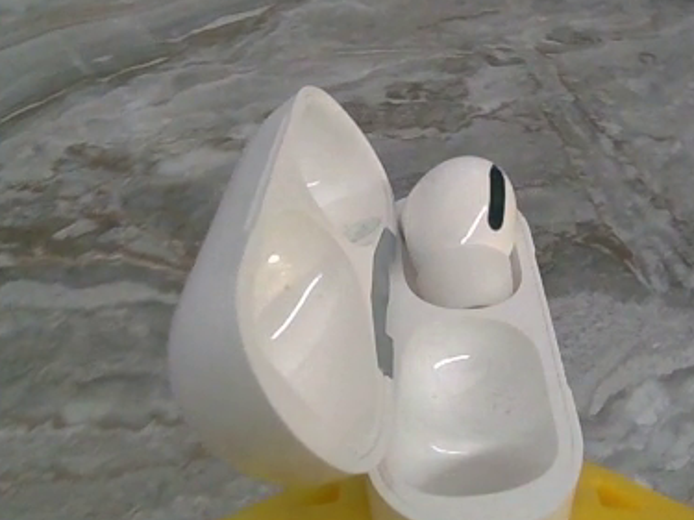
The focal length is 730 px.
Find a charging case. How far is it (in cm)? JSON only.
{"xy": [317, 374], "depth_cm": 6.6}
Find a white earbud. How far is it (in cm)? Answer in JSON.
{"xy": [459, 210], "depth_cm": 9.1}
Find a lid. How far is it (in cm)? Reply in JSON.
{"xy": [311, 265], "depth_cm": 7.6}
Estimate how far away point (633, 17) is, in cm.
51.0
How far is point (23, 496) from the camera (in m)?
0.231
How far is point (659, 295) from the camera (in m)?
0.346
